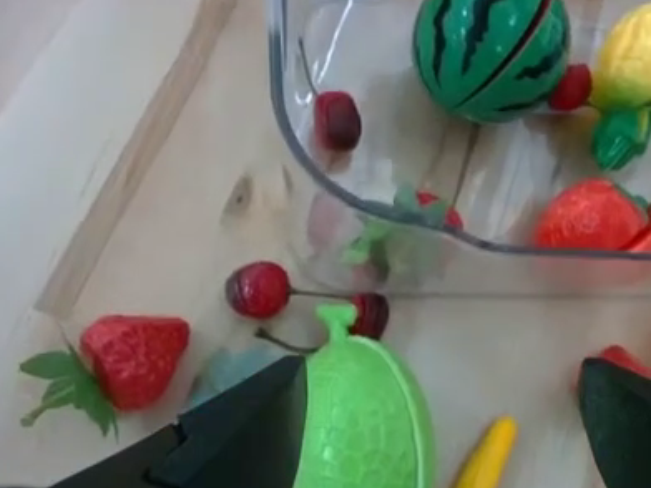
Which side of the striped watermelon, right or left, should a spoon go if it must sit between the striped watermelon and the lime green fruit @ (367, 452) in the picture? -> left
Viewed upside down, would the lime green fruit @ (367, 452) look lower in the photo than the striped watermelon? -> no
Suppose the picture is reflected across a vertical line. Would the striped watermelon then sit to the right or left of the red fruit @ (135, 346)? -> left
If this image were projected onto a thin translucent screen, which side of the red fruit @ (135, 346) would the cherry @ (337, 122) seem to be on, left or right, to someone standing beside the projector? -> right
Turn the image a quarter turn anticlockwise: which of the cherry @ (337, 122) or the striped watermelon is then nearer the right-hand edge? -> the cherry
